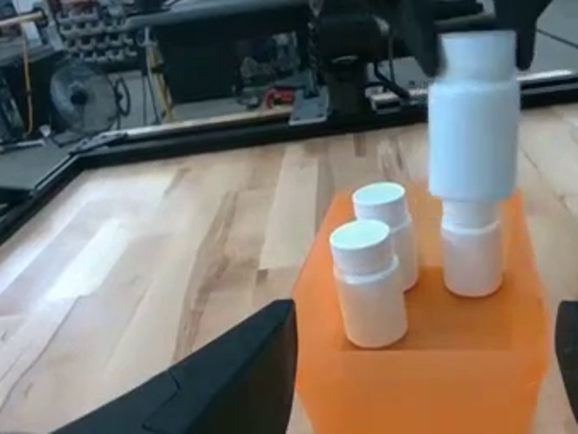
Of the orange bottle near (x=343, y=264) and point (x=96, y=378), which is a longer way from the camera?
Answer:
Not in this picture.
